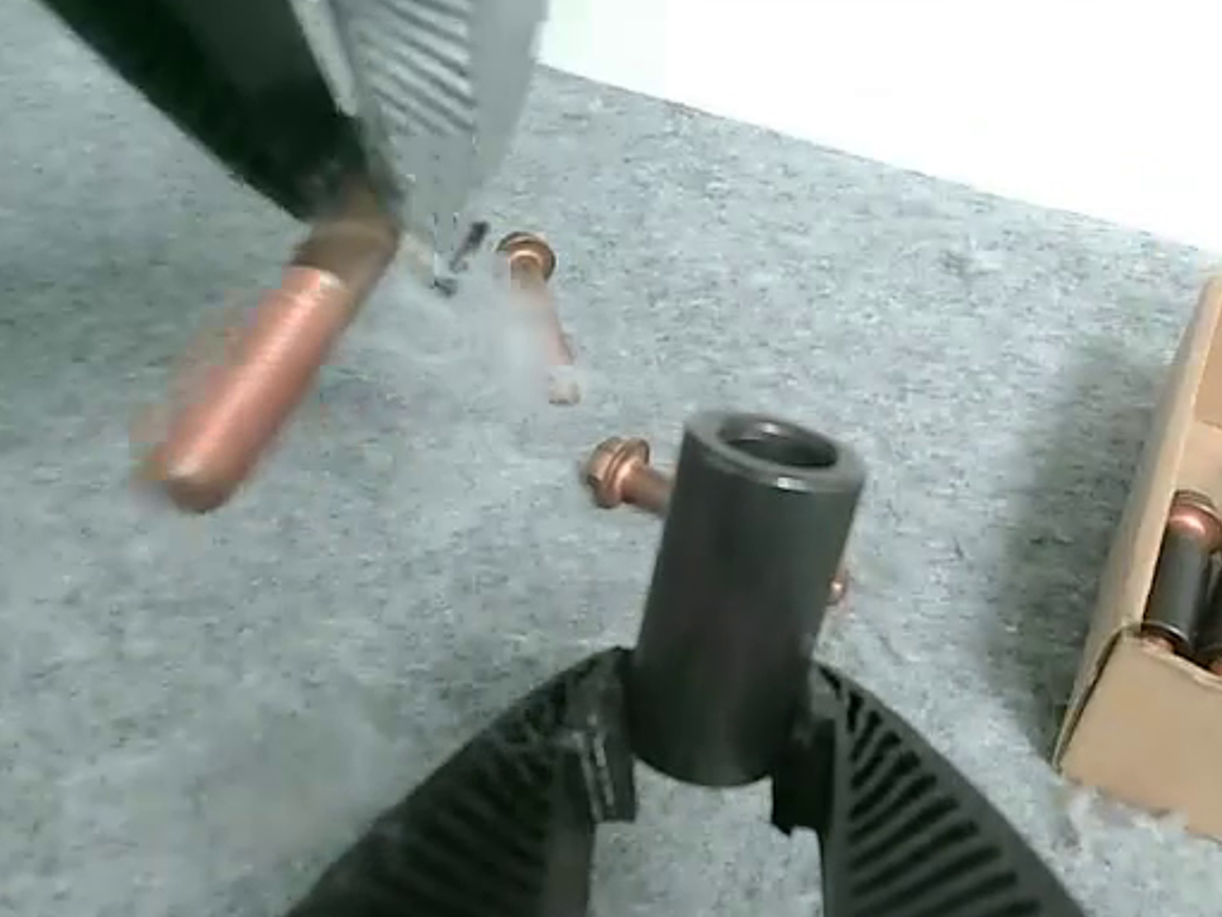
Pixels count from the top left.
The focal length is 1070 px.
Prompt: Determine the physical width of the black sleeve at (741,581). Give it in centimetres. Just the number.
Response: 1.8

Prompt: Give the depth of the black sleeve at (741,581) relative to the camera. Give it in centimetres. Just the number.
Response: 10.4

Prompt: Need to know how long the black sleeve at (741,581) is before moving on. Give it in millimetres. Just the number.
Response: 40

